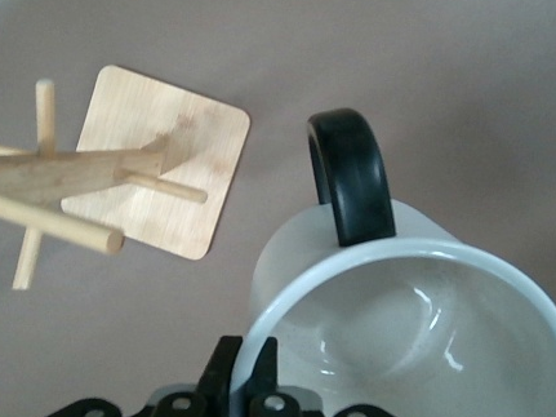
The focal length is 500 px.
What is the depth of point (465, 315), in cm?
20.3
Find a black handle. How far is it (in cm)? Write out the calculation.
Location: (346, 160)
Endpoints: (337, 110), (363, 242)
Size in pixels = √((363 - 337)² + (242 - 110)²) = 135 px
True size ≈ 4.0 cm
Depth = focal length × true size / size in pixels = 500 × 4.0 / 135 = 14.8 cm
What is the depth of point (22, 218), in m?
0.199
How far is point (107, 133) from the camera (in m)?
0.510
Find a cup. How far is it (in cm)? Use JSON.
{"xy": [390, 315], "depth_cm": 22.1}
